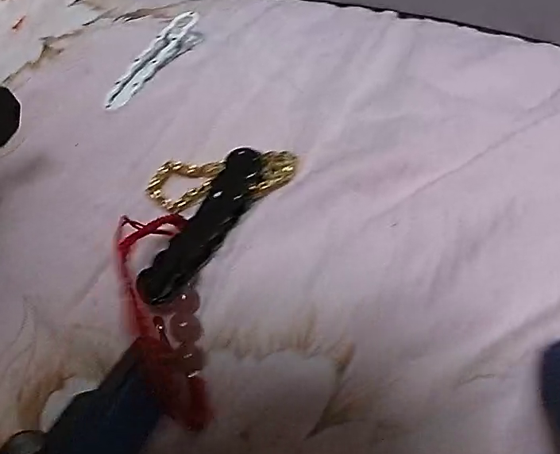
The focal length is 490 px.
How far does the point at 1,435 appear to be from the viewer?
105mm

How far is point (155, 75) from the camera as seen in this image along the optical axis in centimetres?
19.0

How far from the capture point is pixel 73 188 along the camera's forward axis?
0.512 ft

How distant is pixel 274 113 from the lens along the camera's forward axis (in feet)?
0.553

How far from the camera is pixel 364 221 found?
0.136m

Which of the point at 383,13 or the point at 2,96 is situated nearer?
the point at 2,96

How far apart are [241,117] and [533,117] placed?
10.4 cm

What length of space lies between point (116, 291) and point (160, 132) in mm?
64

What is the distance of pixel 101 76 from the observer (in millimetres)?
194

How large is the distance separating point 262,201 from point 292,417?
6.5cm

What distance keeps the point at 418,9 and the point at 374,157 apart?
0.097m

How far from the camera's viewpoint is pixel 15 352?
120 millimetres

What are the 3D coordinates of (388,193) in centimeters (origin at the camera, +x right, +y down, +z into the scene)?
(3.2, -1.0, 14.1)

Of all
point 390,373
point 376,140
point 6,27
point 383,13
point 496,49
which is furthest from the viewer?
point 6,27

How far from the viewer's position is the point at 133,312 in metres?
0.127

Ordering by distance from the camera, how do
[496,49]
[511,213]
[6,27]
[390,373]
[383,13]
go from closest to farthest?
[390,373], [511,213], [496,49], [383,13], [6,27]

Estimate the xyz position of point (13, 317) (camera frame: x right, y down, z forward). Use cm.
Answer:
(-7.9, 2.7, 12.7)

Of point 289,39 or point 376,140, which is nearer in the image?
point 376,140

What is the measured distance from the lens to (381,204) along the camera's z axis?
13.9 cm

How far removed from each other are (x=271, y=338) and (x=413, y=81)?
0.360 ft

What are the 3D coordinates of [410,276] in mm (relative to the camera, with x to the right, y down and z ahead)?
(33, 13, 123)

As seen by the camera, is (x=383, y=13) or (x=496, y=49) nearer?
(x=496, y=49)
